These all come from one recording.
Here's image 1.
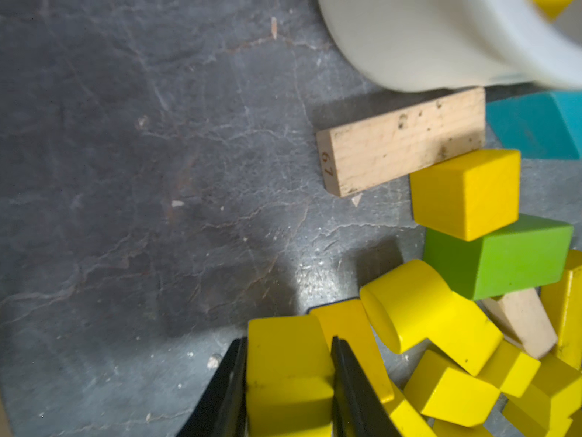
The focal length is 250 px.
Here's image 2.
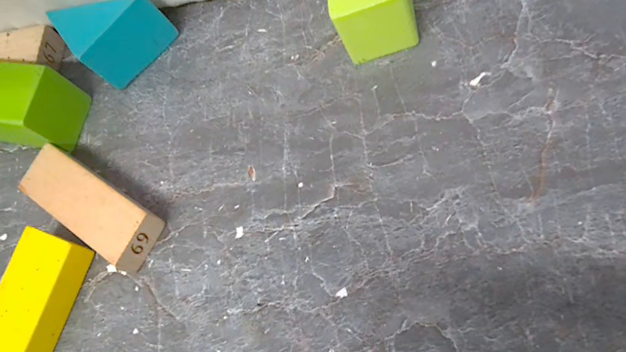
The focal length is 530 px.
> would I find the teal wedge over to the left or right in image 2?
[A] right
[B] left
B
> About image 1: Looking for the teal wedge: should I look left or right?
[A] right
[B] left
A
